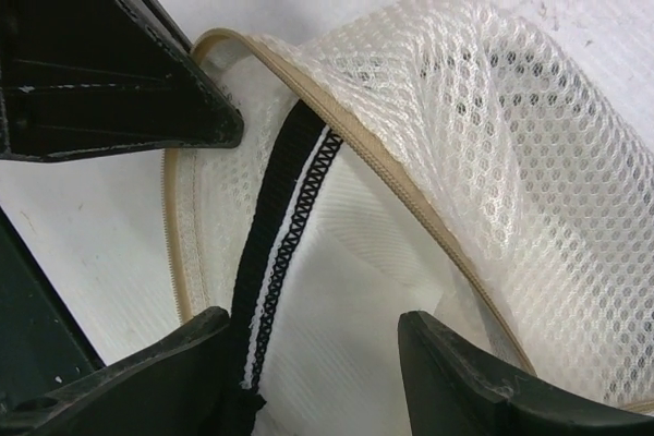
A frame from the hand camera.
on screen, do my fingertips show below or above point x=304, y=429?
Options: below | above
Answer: above
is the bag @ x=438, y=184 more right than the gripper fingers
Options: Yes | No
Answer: Yes
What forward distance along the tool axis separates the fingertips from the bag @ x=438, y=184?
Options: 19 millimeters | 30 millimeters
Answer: 19 millimeters
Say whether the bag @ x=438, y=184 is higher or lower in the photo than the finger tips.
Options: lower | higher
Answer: higher
